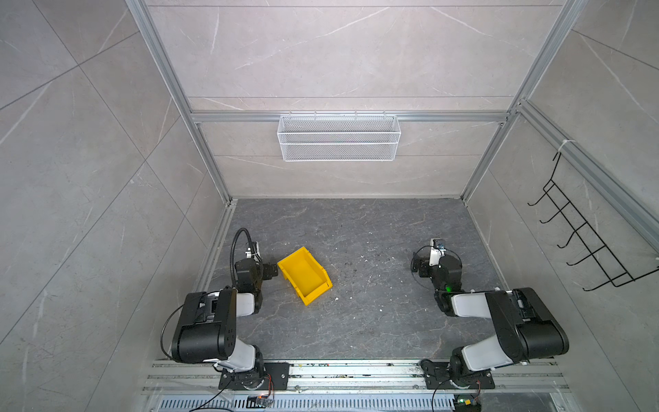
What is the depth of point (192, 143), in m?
0.993
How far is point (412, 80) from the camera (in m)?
0.859
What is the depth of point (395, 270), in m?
0.981
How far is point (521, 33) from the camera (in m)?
0.764
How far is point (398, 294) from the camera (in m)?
0.919
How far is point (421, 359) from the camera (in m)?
0.783
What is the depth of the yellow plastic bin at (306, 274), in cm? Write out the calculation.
Edges: (291, 253), (321, 295)
Physical size ~ 19.0 cm
Size in the image = sqrt((321 - 291)**2 + (295 - 253)**2) = 52 px
Focal length ~ 250 px
Distance = focal length * physical size / size in the image = 250 * 19.0 / 52 = 91.3 cm
